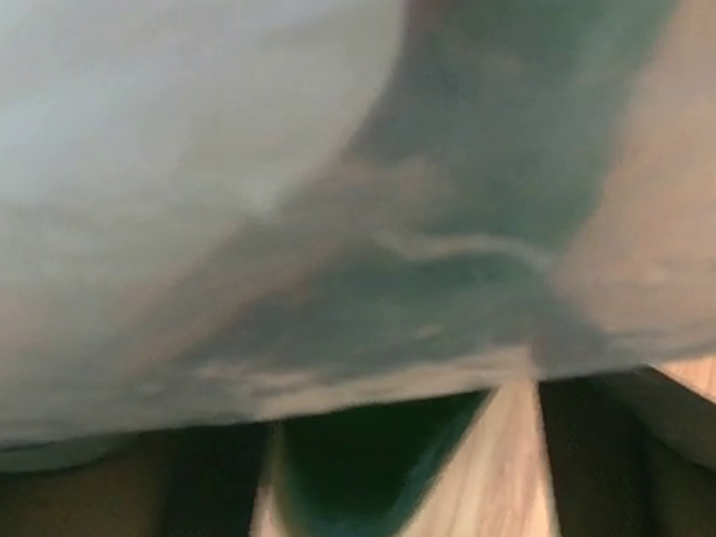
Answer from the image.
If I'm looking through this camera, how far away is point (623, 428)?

approx. 8.4 centimetres

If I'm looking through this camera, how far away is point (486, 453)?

approx. 17.8 centimetres

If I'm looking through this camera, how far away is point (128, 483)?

approx. 7.1 centimetres

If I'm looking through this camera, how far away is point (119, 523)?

approx. 6.9 centimetres

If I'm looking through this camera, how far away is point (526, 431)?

approx. 17.8 centimetres

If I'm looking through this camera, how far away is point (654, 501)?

approx. 7.3 centimetres

